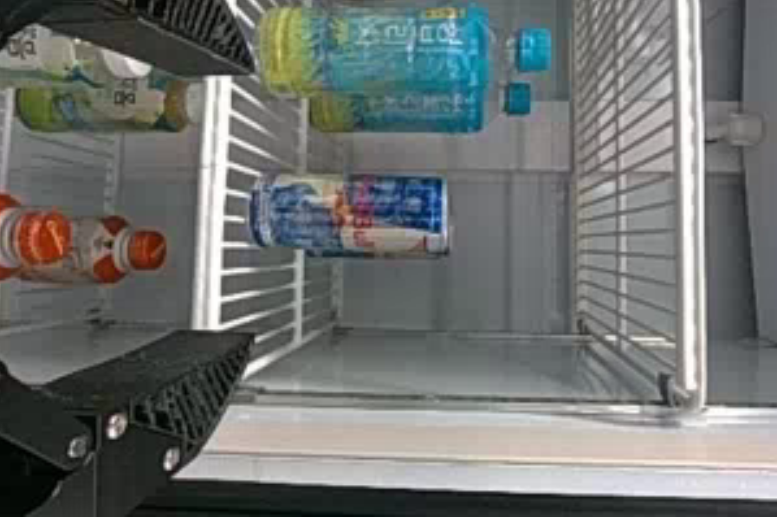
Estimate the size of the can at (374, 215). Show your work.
Actual span ≈ 13.4 cm
Edge pixels: (248, 215), (445, 215)
Span in pixels = 445 − 248 = 197 px
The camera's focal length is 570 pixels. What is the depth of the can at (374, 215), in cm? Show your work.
Distance = focal length × actual span ÷ span in pixels = 570 × 13.4 ÷ 197 = 38.8 cm
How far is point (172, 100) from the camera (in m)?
0.526
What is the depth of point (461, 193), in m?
0.678
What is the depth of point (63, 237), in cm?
41.2
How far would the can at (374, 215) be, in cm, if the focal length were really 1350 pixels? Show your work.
Distance = focal length × actual span ÷ span in pixels = 1350 × 13.4 ÷ 197 = 91.8 cm
